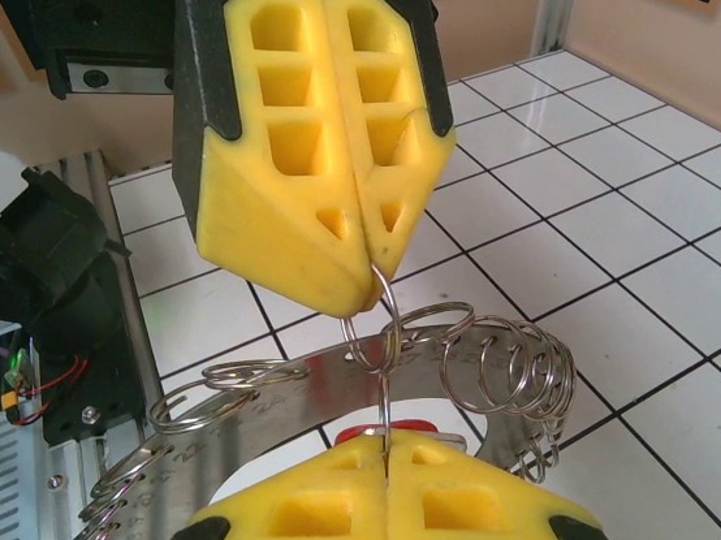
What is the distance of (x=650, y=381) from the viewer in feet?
1.29

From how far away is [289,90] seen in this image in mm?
98

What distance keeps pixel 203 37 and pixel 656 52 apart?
0.81 meters

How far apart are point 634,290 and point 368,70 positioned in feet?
1.44

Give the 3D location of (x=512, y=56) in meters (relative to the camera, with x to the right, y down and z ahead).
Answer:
(0.258, -0.363, 0.867)

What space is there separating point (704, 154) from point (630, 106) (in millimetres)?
127

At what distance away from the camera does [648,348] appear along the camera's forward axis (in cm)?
41.6

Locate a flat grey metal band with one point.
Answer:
(284, 392)

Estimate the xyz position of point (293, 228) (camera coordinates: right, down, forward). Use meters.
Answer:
(-0.012, -0.007, 0.091)

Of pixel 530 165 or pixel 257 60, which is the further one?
pixel 530 165

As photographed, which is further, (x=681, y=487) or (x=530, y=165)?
(x=530, y=165)

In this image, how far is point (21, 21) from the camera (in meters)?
0.55

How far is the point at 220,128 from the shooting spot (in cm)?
8.8

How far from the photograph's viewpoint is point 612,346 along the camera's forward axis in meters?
0.42

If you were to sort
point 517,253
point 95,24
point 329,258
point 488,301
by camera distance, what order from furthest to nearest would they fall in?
point 517,253
point 488,301
point 95,24
point 329,258

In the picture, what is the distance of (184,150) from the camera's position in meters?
0.11

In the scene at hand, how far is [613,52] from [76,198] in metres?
0.77

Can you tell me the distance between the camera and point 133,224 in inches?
22.08

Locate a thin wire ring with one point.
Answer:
[383, 327]
